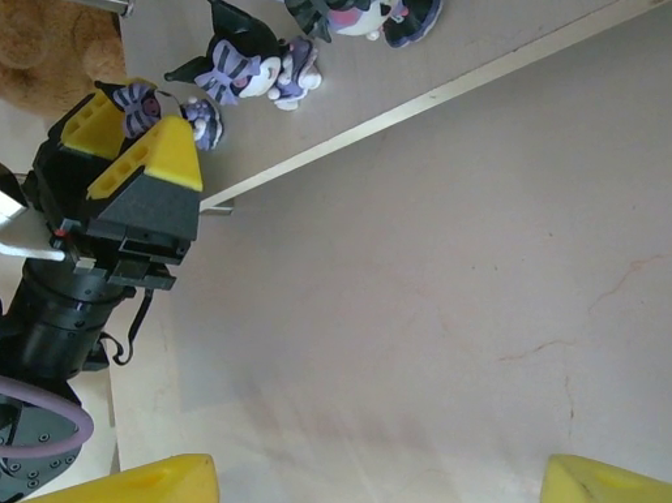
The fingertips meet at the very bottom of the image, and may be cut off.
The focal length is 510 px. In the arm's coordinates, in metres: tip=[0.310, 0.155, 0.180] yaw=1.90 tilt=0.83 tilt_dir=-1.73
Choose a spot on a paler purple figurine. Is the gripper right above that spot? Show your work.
Paler purple figurine: at (247, 63)
Spot straight below the gripper: (658, 347)
Gap right in the picture ≈ -0.139 m
Gap up in the picture ≈ 0.119 m
Picture right, in the arm's axes = (cos(yaw), sin(yaw)) = (cos(1.90), sin(1.90)) = (-0.323, 0.946)
Picture up, in the arm's axes = (-sin(yaw), cos(yaw)) = (-0.946, -0.323)
Move = gap right × picture right + gap up × picture up = -0.139 × (-0.323, 0.946) + 0.119 × (-0.946, -0.323) = (-0.068, -0.170) m
Target = tip + move = (0.310, 0.155) + (-0.068, -0.170) = (0.242, -0.015) m
Distance to move = √((-0.068)² + (-0.170)²) = 0.183 m
Lined up (within 0.02 m)? 0.183 ≥ 0.02, so no
